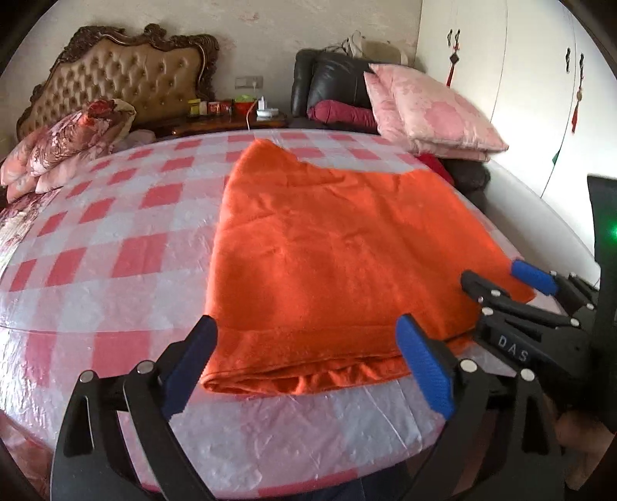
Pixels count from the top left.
- the spot at pixel x=213, y=68/the spot at pixel x=388, y=213 closer to camera: The spot at pixel x=388, y=213
- farther from camera (the spot at pixel x=374, y=188 vs the spot at pixel x=139, y=103): The spot at pixel x=139, y=103
- farther of the spot at pixel x=501, y=232 and the spot at pixel x=426, y=203: The spot at pixel x=501, y=232
- camera depth of the spot at pixel x=433, y=81: 29.0 inches
- estimated 3D distance, the spot at pixel x=388, y=213 to the spot at pixel x=501, y=232: 38.1 inches
